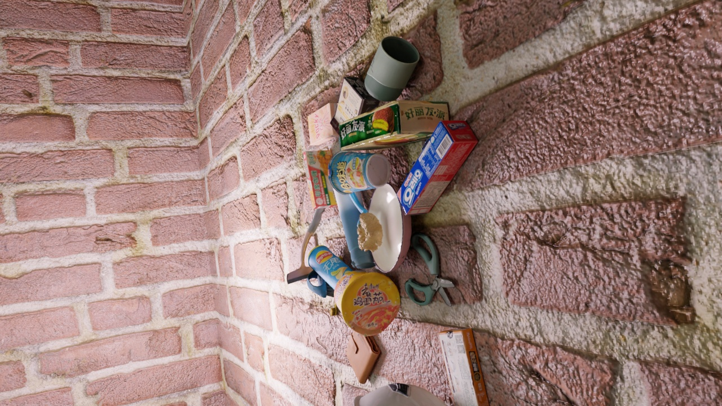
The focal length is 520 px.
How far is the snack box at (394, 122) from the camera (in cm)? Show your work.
Edge pixels: (339, 133), (449, 114)
Actual size ≈ 22.1 cm
Size in the image = sqrt((449 - 339)^2 + (133 - 114)^2) = 112 px
Distance from the camera = focal length * actual size / size in the image = 520 * 22.1 / 112 = 102.6 cm
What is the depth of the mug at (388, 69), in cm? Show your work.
Edge pixels: (405, 39), (376, 99)
Actual size ≈ 13.3 cm
Size in the image = sqrt((405 - 376)^2 + (99 - 39)^2) = 67 px
Distance from the camera = focal length * actual size / size in the image = 520 * 13.3 / 67 = 103.2 cm
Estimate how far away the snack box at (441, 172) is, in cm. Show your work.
Edge pixels: (467, 122), (404, 212)
Actual size ≈ 20.2 cm
Size in the image = sqrt((467 - 404)^2 + (212 - 122)^2) = 110 px
Distance from the camera = focal length * actual size / size in the image = 520 * 20.2 / 110 = 95.5 cm
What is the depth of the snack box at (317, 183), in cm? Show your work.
Edge pixels: (317, 150), (325, 207)
Actual size ≈ 15.4 cm
Size in the image = sqrt((325 - 317)^2 + (207 - 150)^2) = 58 px
Distance from the camera = focal length * actual size / size in the image = 520 * 15.4 / 58 = 138.1 cm
